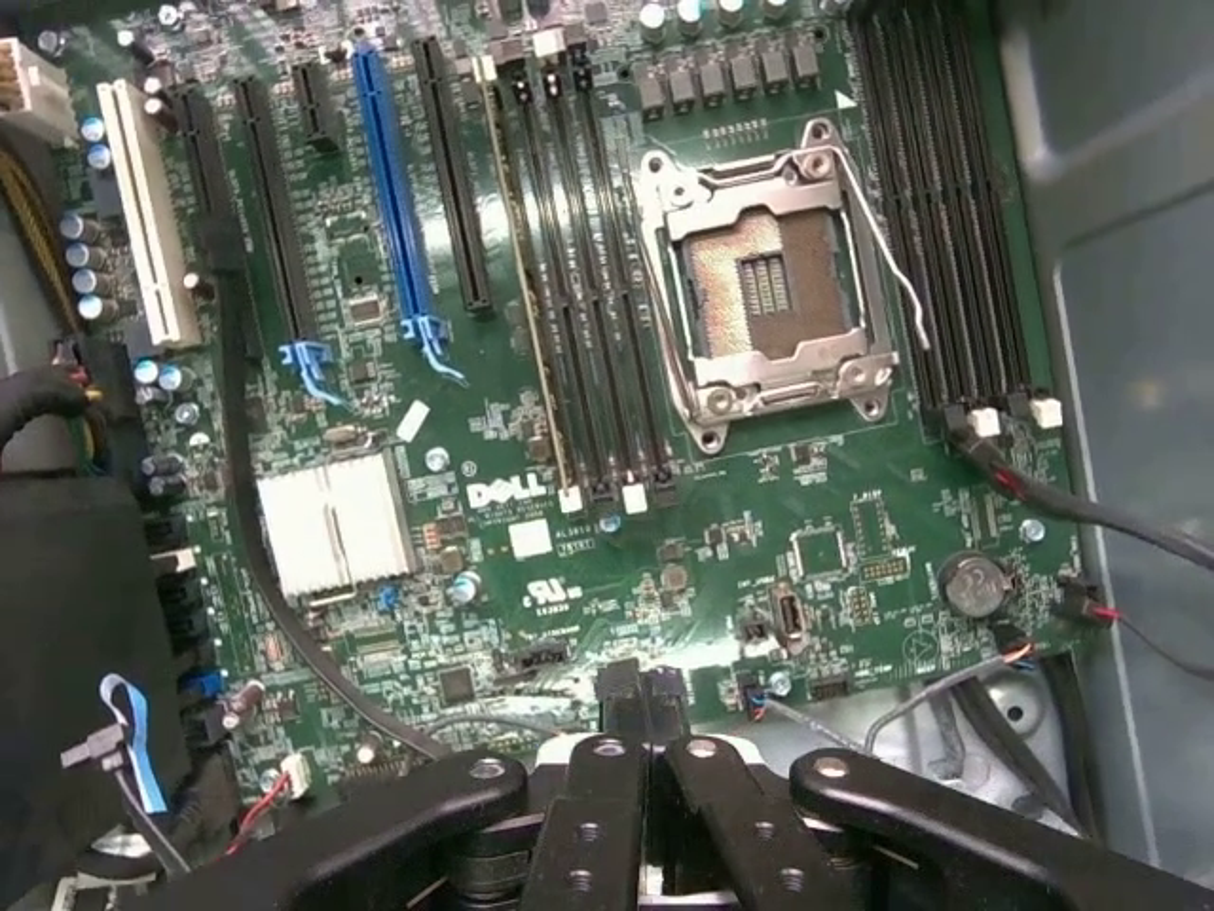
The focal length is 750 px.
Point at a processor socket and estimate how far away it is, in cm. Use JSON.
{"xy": [761, 251], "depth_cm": 24.9}
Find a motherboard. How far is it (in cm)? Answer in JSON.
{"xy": [621, 298], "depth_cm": 24.8}
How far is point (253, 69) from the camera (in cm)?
25.2
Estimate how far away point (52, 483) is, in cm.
20.5
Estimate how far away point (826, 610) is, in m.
0.256
